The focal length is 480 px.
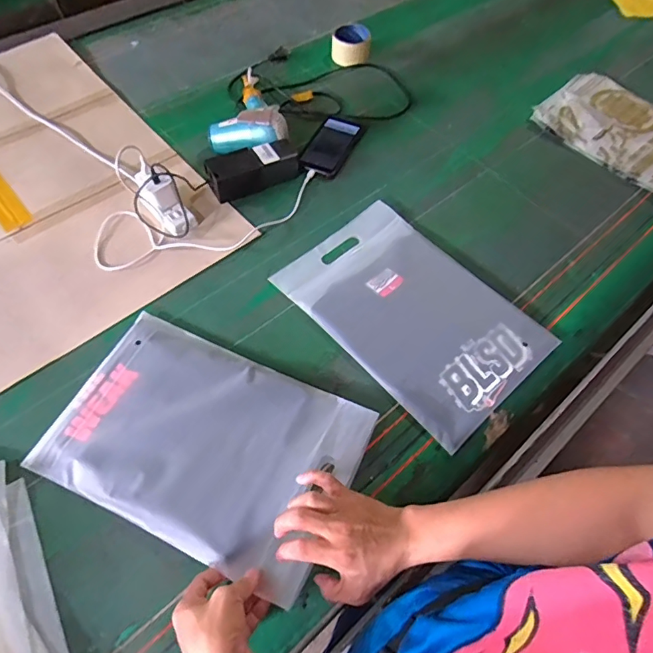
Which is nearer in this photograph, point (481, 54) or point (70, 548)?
point (70, 548)

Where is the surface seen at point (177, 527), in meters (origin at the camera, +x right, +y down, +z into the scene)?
(-0.167, 0.226, 0.534)

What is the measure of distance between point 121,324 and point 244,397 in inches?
9.13

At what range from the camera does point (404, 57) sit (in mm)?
1036

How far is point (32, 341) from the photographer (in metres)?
0.680

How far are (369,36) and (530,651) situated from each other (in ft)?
3.643

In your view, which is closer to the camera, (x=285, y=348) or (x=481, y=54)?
(x=285, y=348)

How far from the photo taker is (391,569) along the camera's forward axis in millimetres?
486

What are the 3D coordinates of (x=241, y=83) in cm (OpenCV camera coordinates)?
(-17.5, -49.9, 97.7)

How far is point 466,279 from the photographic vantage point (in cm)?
73.3

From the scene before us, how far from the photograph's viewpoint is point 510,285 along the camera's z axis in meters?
0.746

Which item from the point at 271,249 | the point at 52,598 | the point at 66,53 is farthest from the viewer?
the point at 66,53

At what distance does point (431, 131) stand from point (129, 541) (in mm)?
853

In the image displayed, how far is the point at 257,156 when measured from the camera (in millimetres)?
811

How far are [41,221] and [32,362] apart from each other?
0.262m

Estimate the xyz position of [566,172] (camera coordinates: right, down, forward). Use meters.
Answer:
(0.440, -0.283, 0.874)

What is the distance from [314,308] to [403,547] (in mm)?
349

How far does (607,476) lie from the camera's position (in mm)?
418

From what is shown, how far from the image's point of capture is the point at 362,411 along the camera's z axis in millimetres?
613

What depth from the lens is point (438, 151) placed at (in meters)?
0.905

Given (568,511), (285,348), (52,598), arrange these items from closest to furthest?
(568,511) < (52,598) < (285,348)

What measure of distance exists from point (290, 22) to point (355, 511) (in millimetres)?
1098

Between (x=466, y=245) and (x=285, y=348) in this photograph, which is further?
(x=466, y=245)
